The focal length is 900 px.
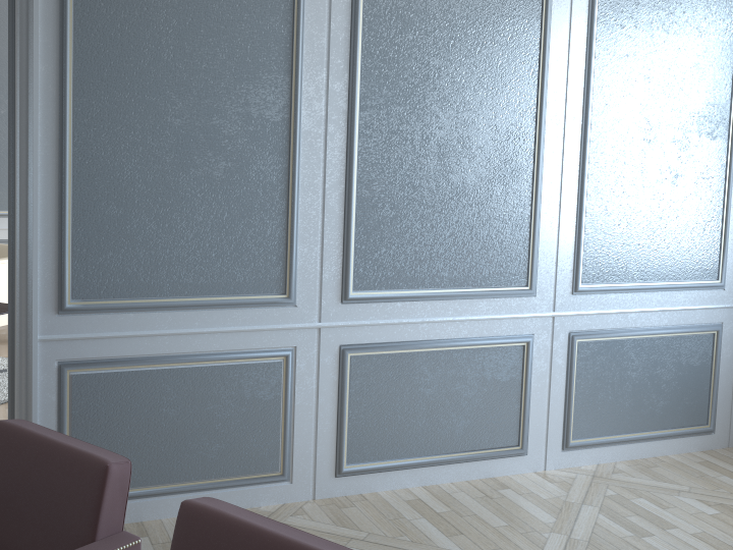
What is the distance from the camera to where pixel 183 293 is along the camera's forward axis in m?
3.09

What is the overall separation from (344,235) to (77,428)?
1.14 meters

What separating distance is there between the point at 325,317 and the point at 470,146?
34.1 inches

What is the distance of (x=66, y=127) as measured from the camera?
2.84m

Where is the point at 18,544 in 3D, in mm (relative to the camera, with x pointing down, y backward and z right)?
(612, -2070, -792)

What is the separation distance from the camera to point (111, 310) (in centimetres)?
300

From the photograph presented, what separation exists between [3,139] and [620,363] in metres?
4.42

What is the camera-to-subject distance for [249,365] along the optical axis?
10.6 feet

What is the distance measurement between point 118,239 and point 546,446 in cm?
197

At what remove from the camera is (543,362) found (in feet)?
12.3

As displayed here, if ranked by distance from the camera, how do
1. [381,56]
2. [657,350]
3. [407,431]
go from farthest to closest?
[657,350], [407,431], [381,56]

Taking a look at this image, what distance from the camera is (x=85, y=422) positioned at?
9.92ft

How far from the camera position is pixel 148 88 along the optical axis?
2.94m

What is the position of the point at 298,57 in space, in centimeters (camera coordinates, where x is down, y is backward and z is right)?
(-76, -312, -24)

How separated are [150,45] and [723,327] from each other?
2790mm

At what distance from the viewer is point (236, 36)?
304cm

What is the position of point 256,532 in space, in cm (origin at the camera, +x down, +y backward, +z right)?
(46, -165, -20)

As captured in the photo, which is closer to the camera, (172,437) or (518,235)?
(172,437)

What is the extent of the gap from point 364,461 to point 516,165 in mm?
1292

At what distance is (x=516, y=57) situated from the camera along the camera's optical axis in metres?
3.49

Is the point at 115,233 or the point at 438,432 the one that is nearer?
the point at 115,233

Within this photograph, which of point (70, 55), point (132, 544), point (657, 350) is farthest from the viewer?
point (657, 350)
